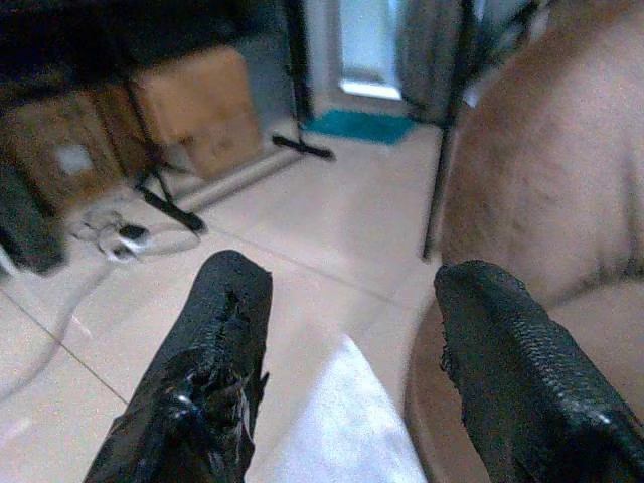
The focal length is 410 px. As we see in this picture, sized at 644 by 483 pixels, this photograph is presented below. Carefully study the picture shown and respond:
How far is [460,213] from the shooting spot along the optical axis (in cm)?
45.3

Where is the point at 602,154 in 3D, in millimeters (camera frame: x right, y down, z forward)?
(289, -86, 420)

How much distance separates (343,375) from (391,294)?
1.880 ft

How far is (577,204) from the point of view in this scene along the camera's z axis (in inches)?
16.62

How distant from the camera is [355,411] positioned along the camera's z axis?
45.6 cm

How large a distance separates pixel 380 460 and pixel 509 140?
353 millimetres

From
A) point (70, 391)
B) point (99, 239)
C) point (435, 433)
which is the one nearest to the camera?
point (435, 433)

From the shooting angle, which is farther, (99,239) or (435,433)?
(99,239)

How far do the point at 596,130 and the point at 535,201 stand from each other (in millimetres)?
95

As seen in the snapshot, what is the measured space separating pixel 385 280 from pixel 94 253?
0.91m

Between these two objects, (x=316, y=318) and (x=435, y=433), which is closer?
(x=435, y=433)

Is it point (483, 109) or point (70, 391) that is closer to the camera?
point (483, 109)

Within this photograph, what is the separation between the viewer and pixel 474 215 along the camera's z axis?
1.448 ft

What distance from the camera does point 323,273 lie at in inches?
44.11

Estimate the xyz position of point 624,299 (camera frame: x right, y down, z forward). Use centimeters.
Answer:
(36.4, 7.4, 49.1)

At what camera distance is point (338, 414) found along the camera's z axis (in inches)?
18.11

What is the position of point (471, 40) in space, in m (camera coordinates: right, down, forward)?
(0.296, -0.389, 0.805)

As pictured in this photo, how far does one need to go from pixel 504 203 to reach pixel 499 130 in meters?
0.08

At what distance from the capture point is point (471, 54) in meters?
0.82

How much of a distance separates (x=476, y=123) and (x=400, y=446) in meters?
0.35

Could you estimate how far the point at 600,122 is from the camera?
0.41 m

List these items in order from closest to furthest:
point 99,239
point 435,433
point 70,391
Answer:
point 435,433 < point 70,391 < point 99,239

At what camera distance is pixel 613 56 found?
425 mm
